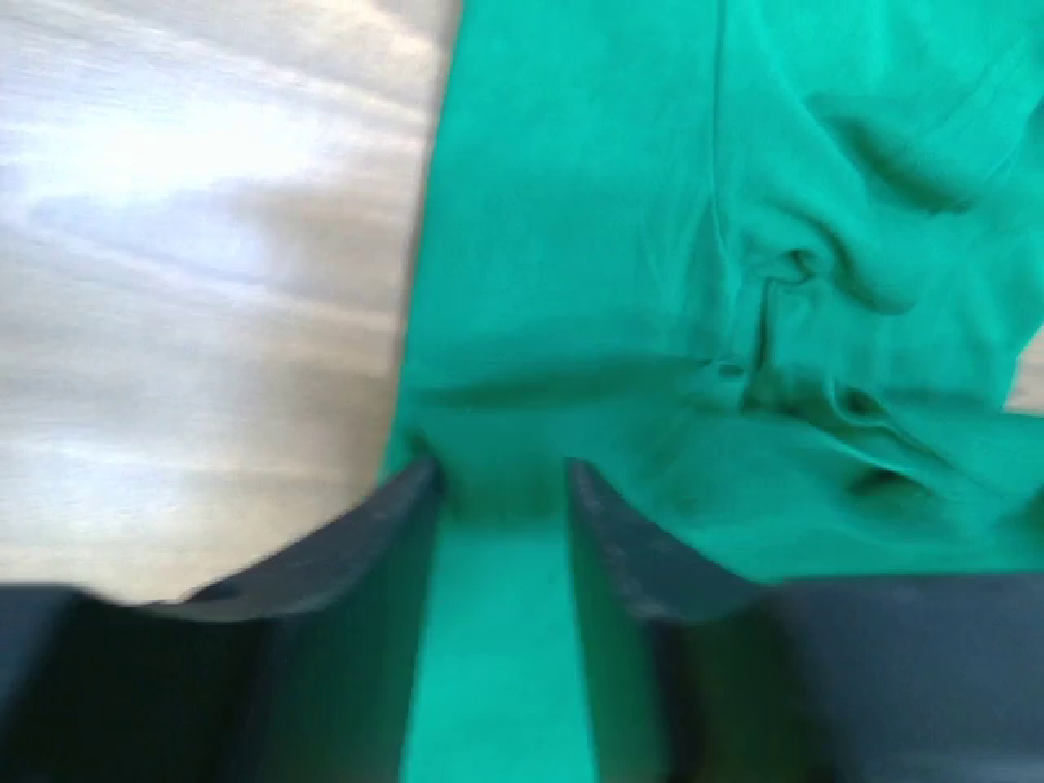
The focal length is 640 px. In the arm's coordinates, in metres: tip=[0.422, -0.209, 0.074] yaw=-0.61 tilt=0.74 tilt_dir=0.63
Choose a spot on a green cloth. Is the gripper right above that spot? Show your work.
Green cloth: at (729, 268)
Where the gripper would land: (463, 426)
Gap right in the picture ≈ 0.081 m
Gap up in the picture ≈ 0.046 m
Picture right, in the arm's axes = (cos(yaw), sin(yaw)) = (cos(-0.61), sin(-0.61)) = (0.820, -0.573)
Picture up, in the arm's axes = (-sin(yaw), cos(yaw)) = (0.573, 0.820)
Move = gap right × picture right + gap up × picture up = 0.081 × (0.820, -0.573) + 0.046 × (0.573, 0.820) = (0.093, -0.009) m
Goal = tip + move = (0.422, -0.209) + (0.093, -0.009) = (0.515, -0.218) m
Length of the move = √(0.093² + (-0.009)²) = 0.093 m
Lined up (within 0.02 m)? 0.093 ≥ 0.02, so no
